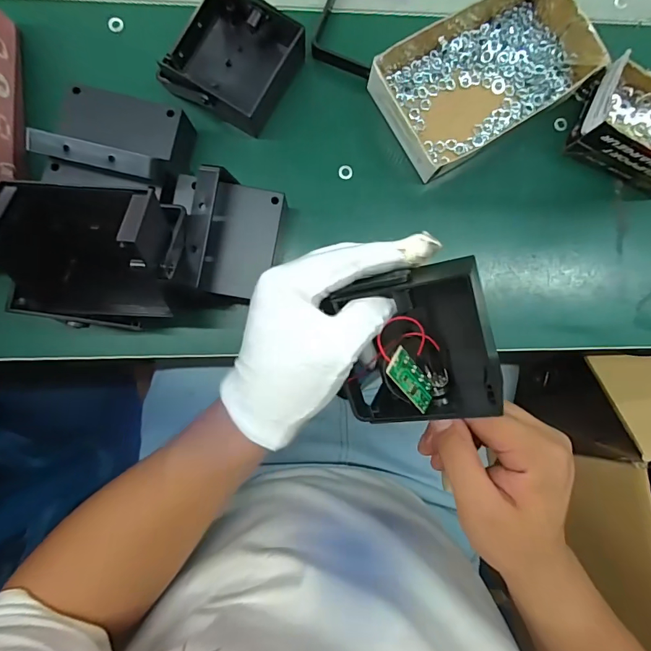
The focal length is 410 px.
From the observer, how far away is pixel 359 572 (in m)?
0.306

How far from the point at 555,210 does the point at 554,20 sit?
0.165 m

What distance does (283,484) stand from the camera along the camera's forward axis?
400 millimetres

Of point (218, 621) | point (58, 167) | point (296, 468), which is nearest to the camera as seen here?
point (218, 621)

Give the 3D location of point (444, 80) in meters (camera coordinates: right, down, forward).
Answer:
(0.105, -0.217, 0.344)

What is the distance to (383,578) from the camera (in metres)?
0.300

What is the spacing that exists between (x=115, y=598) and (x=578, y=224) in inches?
18.53

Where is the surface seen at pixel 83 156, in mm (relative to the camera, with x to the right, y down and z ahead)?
(-165, -117, 283)

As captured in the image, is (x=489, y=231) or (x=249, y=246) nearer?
(x=249, y=246)

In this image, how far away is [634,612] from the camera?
38.8 cm

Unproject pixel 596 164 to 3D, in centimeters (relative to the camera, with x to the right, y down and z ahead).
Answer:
(24.4, -14.6, 35.0)

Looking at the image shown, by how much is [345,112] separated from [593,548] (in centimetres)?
47.7

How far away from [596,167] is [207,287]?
0.353 m

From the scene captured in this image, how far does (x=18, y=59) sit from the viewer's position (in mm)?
332

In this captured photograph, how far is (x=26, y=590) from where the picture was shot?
0.286 m

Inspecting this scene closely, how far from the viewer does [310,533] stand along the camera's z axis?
341mm

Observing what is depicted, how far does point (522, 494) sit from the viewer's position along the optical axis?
241 mm

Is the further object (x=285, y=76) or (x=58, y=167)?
(x=285, y=76)

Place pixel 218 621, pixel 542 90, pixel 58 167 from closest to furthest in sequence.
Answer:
1. pixel 218 621
2. pixel 58 167
3. pixel 542 90

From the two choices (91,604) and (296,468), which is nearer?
(91,604)

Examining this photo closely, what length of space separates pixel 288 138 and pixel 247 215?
0.089 meters

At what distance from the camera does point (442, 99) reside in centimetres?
34.7

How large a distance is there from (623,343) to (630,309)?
1.23 inches
